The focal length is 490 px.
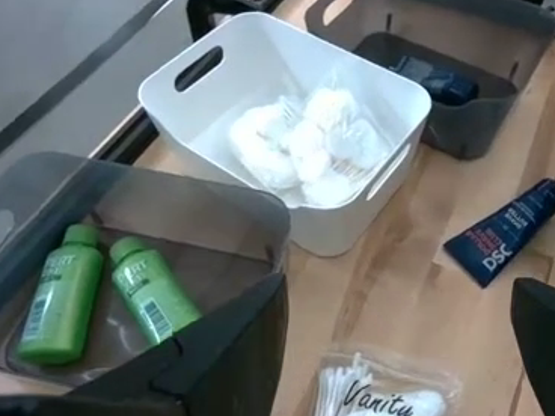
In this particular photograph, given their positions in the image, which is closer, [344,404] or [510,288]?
[344,404]

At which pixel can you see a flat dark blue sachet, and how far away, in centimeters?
[507,228], 35.5 centimeters

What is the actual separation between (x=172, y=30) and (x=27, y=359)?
68.41 inches

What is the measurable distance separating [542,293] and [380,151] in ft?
1.016

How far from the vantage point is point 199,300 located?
0.369 metres

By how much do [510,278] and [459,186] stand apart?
92mm

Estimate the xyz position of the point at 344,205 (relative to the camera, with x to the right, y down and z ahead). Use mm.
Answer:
(44, -1, 312)

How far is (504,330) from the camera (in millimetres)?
327

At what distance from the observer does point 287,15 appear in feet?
1.825

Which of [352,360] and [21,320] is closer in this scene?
[352,360]

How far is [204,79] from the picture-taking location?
433 mm

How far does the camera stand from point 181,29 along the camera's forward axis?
6.200ft

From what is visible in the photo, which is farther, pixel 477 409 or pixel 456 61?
pixel 456 61

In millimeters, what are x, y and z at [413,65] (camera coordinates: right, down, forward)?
(135, -141, 468)

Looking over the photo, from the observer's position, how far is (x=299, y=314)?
0.354 metres

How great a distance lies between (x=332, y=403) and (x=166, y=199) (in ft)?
0.589

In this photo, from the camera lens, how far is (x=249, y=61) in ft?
1.470

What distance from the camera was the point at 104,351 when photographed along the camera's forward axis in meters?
0.353
